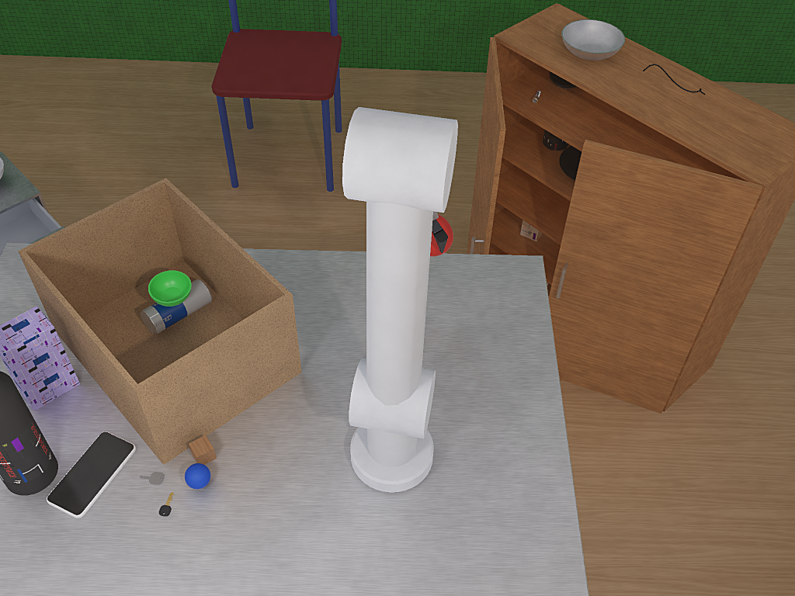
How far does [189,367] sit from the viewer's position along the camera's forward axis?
4.380ft

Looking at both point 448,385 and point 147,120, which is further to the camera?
point 147,120

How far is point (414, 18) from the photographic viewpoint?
3697mm

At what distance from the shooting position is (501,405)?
1.536 m

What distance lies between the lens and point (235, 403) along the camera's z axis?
148.5cm

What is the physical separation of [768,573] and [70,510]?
1.858 m

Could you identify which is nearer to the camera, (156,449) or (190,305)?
(156,449)

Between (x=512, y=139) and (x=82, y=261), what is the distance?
4.933 ft

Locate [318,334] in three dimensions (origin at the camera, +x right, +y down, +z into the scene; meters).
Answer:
(-0.154, 0.072, 1.640)

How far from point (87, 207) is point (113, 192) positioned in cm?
12.3

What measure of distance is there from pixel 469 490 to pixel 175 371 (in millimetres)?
526

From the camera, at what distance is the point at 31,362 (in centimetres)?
143.8

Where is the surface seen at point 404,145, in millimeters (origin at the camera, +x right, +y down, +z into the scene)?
(7, -172, 944)

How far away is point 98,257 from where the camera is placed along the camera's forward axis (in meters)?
1.594

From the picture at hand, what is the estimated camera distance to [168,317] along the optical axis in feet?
5.277

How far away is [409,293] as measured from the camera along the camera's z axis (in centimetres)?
110.6

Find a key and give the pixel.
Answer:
(154, 478)

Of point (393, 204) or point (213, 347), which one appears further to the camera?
point (213, 347)

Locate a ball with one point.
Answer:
[197,476]
